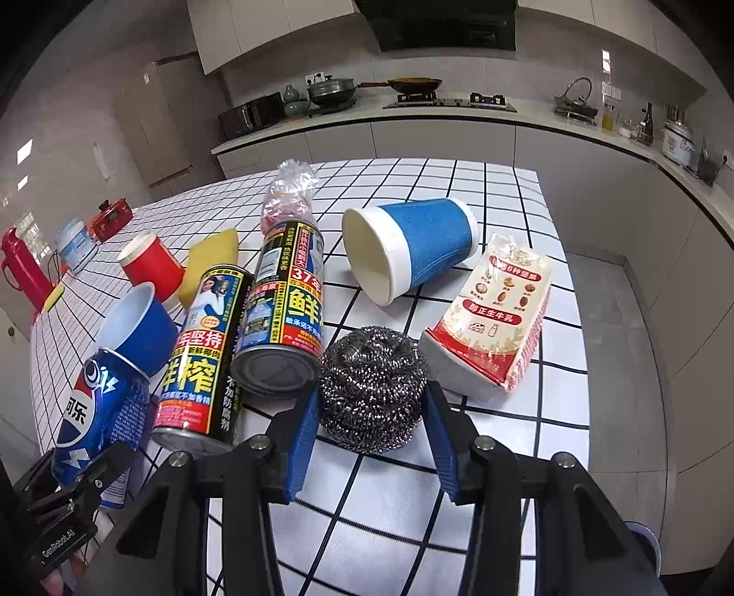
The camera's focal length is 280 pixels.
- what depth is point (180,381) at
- Maybe 118 mm.
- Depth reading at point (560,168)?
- Maybe 1050 mm.
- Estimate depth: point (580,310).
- I'd say 1130 mm.
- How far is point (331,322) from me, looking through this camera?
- Somewhere near 196 mm.
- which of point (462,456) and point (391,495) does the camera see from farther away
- It's point (391,495).
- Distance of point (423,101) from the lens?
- Roughly 1206 mm from the viewpoint.
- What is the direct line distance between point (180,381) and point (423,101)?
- ~1689 mm
